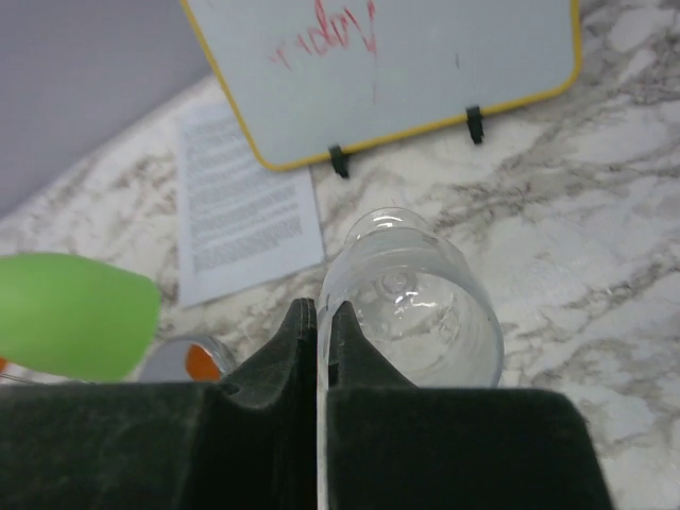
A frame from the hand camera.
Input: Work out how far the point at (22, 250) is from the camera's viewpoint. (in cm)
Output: 71.2 centimeters
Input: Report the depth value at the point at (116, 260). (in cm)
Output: 60.8 centimeters
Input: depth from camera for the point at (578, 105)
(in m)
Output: 0.405 meters
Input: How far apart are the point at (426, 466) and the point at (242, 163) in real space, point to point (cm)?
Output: 56.4 centimeters
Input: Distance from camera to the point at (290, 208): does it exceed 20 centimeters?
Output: yes
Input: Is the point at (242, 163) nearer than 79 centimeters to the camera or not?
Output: yes
